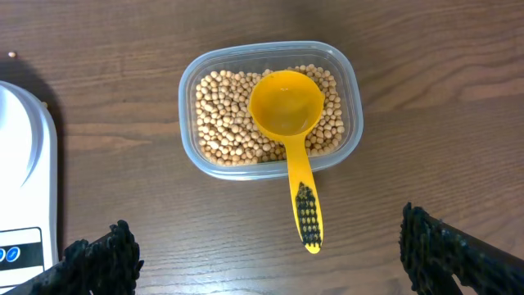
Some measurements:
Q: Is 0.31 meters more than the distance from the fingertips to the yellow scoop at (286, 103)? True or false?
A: True
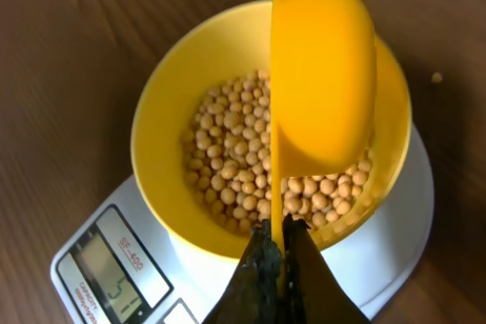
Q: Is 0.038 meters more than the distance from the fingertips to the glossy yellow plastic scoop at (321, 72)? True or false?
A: False
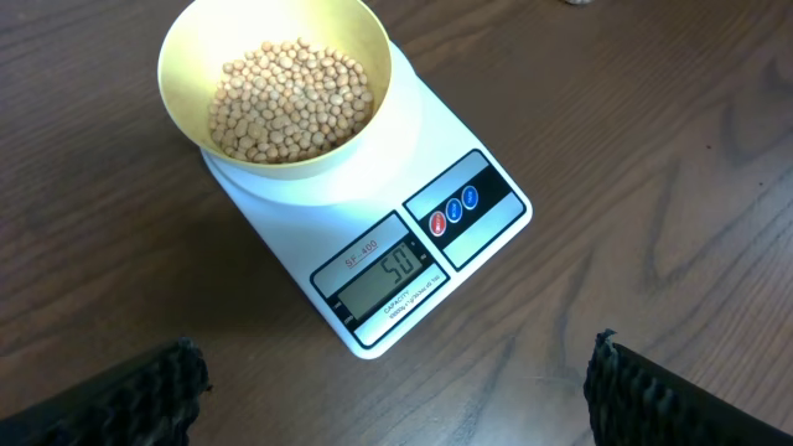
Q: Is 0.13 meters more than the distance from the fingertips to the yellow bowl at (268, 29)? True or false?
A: False
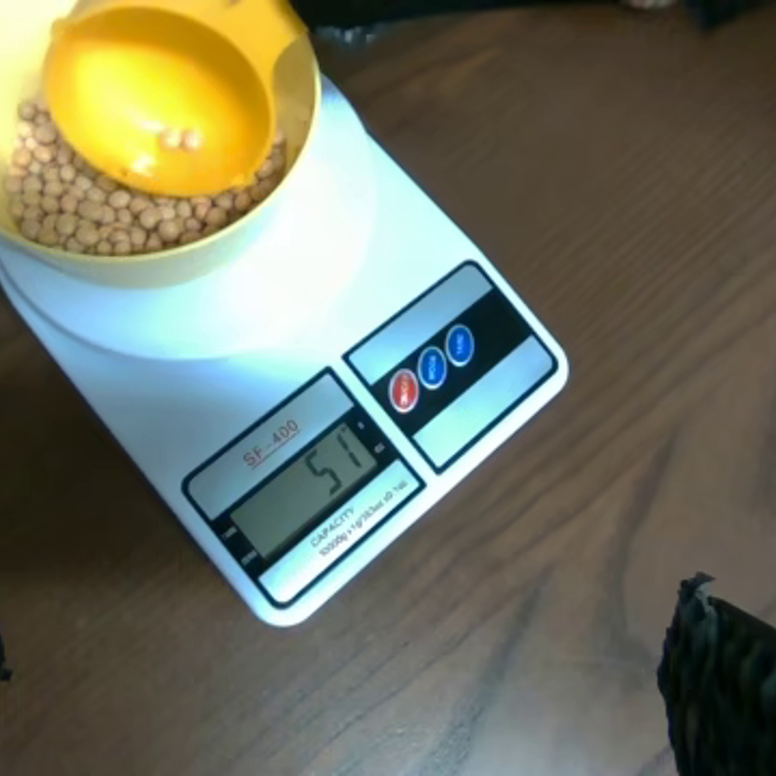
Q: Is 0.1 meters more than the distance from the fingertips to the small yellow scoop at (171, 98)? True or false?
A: False
